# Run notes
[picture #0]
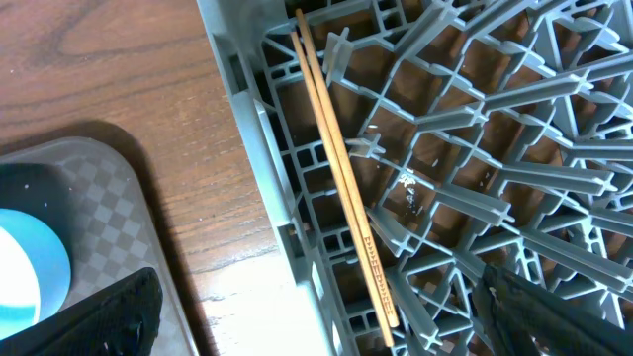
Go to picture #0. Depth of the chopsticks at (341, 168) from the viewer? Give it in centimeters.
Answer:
23.1
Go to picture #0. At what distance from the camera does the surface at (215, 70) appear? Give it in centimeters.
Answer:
24.6
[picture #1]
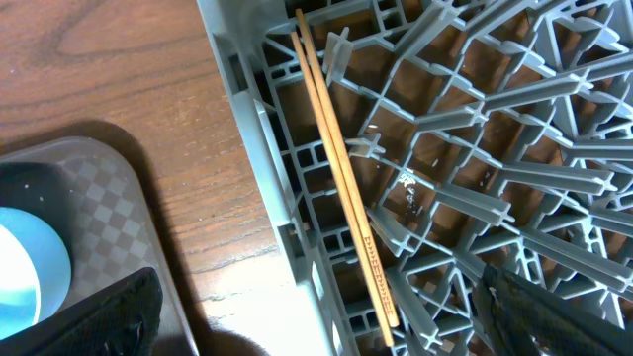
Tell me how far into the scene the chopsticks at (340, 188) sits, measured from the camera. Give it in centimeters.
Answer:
23.1
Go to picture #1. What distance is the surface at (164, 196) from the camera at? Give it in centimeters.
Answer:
25.5
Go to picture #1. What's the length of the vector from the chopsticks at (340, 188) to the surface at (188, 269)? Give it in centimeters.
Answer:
14.2
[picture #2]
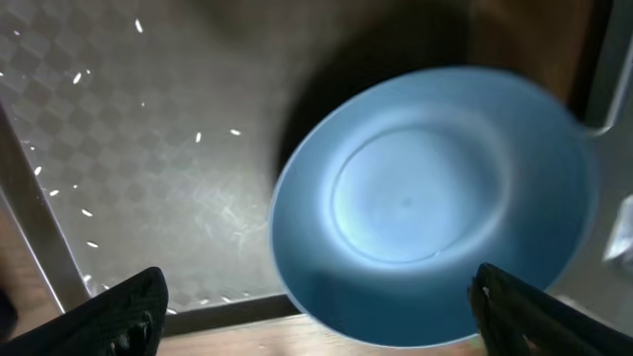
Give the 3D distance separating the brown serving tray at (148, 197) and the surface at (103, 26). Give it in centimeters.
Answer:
10.9
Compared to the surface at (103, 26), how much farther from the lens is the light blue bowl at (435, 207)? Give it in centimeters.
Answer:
7.4
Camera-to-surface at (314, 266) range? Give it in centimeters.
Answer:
23.7
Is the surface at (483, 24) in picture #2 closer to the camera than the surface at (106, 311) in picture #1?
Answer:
No
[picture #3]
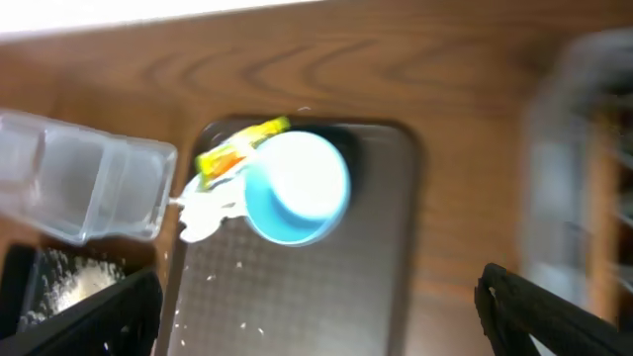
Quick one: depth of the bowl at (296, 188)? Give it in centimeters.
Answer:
38.5
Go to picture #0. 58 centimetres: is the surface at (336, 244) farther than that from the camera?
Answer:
No
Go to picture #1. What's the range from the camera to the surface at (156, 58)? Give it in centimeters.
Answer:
24.5
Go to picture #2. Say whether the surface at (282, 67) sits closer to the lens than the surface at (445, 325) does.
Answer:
Yes
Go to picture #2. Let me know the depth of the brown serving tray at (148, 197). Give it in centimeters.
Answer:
22.3
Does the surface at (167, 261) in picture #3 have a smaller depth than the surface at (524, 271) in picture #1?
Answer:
No
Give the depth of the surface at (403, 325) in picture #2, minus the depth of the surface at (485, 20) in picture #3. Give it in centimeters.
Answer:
-10.5
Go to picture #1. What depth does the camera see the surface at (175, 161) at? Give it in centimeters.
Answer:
25.3
